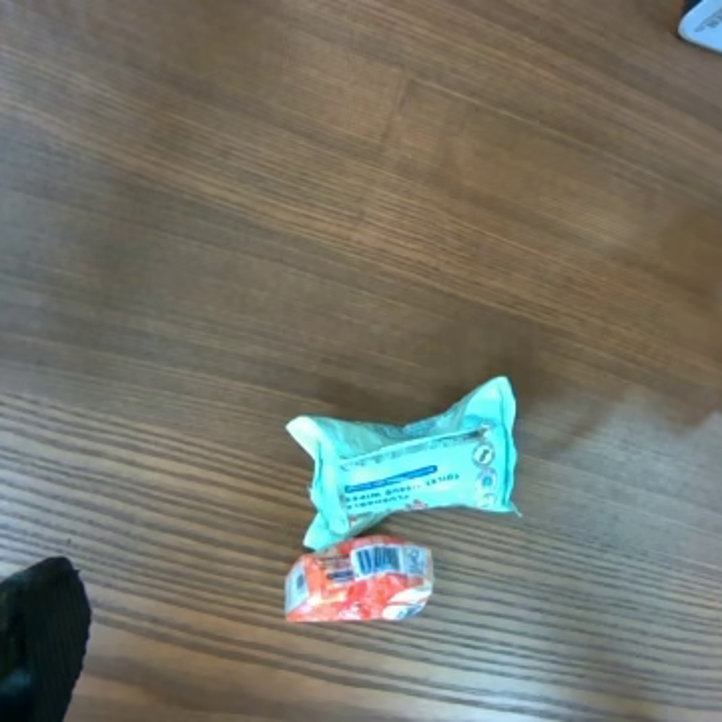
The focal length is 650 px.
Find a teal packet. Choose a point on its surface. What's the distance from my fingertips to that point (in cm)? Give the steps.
Where the fingertips would meet: pixel (407, 592), depth ≈ 9.5 cm
Teal packet: pixel (436, 462), depth ≈ 33.6 cm
Forward = object depth - fingertip depth = 33.6 - 9.5 = 24.1 cm
Right of the fingertips ≈ 1.2 cm
Down from the fingertips ≈ 1.8 cm
Straight-line distance = sqrt(forward^2 + right^2 + down^2) = sqrt(24.1^2 + 1.2^2 + 1.8^2) = 24.2 cm
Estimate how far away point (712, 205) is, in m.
0.418
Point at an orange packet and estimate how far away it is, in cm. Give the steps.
Pixel: (364, 580)
Edges: (287, 578), (432, 578)
Span in the image = 432 - 287 = 145 px
Real span ≈ 7.4 cm
Distance from the camera = focal length * real span / span in the image = 650 * 7.4 / 145 = 33.2 cm
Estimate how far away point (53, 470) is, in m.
0.327
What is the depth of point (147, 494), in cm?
34.0
